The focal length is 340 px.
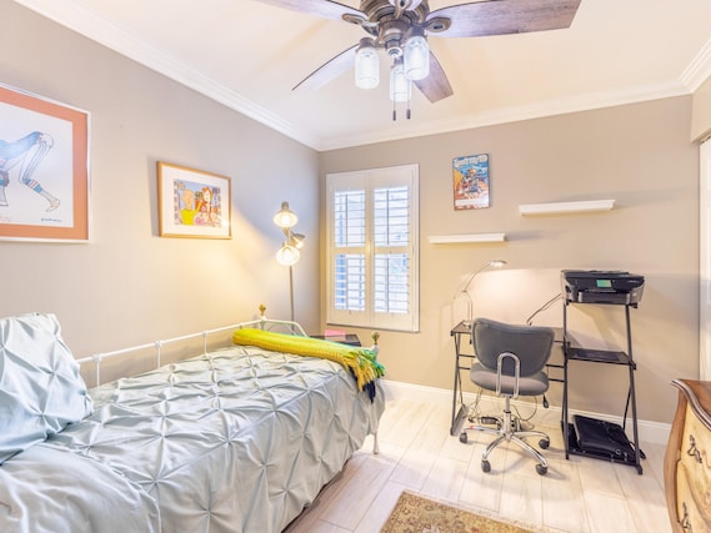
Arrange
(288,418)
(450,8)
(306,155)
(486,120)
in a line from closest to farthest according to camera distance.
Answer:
(450,8), (288,418), (486,120), (306,155)

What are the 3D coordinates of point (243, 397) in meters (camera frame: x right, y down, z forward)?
(-0.49, 0.58, 1.51)

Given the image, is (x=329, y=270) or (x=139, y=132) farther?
(x=329, y=270)

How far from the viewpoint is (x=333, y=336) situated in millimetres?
2857

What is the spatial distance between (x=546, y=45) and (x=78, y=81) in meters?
2.45

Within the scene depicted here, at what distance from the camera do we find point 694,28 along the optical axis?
1663 mm

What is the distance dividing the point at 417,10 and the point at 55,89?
1.68 m

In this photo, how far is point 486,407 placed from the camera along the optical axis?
2.83 m

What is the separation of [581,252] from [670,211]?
1.96 feet

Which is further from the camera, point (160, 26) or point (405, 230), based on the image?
point (405, 230)

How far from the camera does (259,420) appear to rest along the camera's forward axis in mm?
1363

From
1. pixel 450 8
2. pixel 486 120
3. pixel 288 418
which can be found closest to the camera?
pixel 450 8

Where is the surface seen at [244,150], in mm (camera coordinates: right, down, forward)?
(-843, -888, 2606)

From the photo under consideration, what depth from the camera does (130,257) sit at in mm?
1931

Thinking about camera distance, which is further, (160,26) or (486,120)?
(486,120)

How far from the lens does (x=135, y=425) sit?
4.12 ft

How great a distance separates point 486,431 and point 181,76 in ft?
10.1

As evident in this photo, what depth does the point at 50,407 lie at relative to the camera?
121cm

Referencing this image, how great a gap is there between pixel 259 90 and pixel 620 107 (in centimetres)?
262

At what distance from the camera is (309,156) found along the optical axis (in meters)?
3.37

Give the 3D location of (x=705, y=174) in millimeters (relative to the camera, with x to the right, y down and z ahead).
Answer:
(2304, -607, 2103)

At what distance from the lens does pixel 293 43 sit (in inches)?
74.6

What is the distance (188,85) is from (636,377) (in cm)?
368
